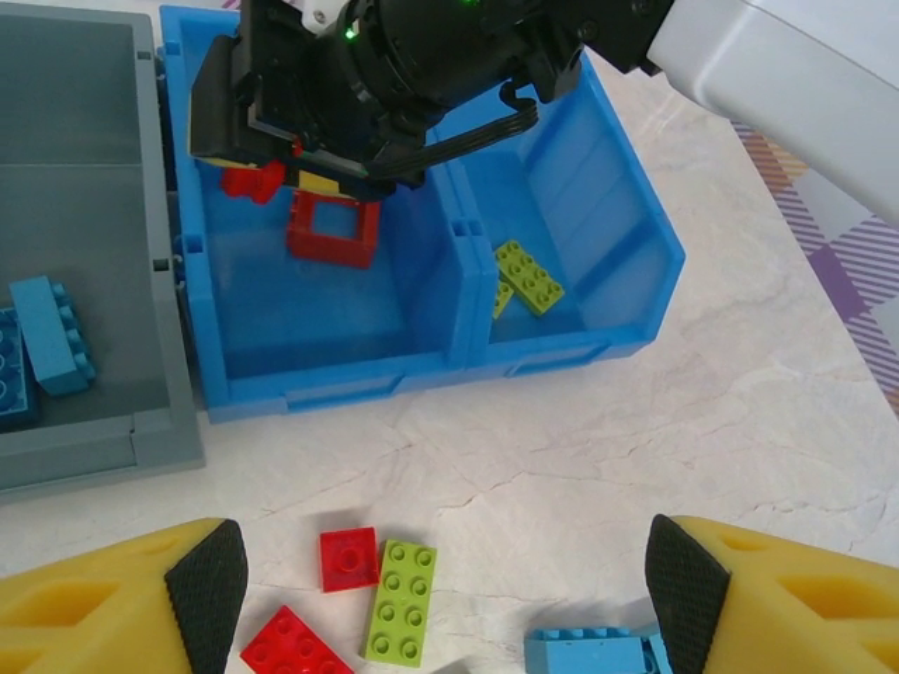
Taking the grey plastic bin located at <82, 174> as the fixed target, in which direction, right or left, must the light-blue plastic brick located at <604, 649> travel within the frame?

left

Relative to the red plastic brick located at <347, 551>, tell me if the grey plastic bin located at <82, 174> is right or left in the image.

left

If the fingertips moved straight toward the light blue lego located at <54, 343> and could travel 20 inches, would they reach it? (yes/no)

Yes

The red plastic brick located at <347, 551> remains still. In the picture, must the grey plastic bin located at <82, 174> travel down or up to get to it?

down

Does 2.3 inches of forward motion undershoot the light-blue plastic brick located at <604, 649>, in terms of where the gripper's fingertips end up? (yes/no)

Yes

To drag the grey plastic bin located at <82, 174> across to the light-blue plastic brick located at <604, 649>, does it go up or down in the image?

down

